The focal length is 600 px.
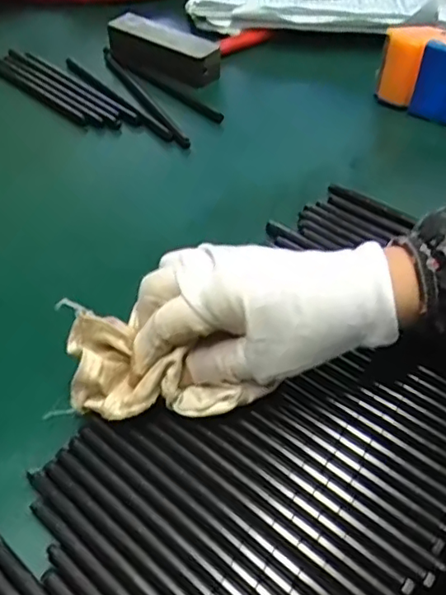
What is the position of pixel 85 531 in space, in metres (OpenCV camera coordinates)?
(-0.062, 0.106, 0.272)

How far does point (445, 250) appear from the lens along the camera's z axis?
0.269 m

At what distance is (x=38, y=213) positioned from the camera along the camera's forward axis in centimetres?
66.1

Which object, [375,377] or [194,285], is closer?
[194,285]

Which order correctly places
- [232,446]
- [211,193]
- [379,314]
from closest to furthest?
1. [379,314]
2. [232,446]
3. [211,193]

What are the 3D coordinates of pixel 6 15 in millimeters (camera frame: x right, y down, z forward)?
(-250, -326, 679)

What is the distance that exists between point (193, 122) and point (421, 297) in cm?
31.2

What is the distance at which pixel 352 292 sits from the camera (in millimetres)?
269

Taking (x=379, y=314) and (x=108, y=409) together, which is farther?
(x=108, y=409)

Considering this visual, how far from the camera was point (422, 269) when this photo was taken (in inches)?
10.59

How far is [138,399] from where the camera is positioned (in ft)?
0.969

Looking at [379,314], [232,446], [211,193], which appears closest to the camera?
[379,314]

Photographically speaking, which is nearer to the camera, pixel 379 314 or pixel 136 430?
pixel 379 314

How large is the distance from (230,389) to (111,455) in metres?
0.067

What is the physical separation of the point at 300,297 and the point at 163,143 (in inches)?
11.07

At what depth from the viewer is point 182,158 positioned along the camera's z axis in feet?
1.620

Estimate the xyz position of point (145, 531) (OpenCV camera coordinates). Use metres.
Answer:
(-0.035, 0.106, 0.272)

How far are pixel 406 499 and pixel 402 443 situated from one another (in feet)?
0.094

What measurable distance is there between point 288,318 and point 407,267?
0.198ft

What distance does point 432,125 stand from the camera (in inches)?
19.78

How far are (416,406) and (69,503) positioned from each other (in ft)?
0.589

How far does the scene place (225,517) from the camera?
27.6 cm

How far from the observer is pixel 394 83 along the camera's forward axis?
51.1 cm
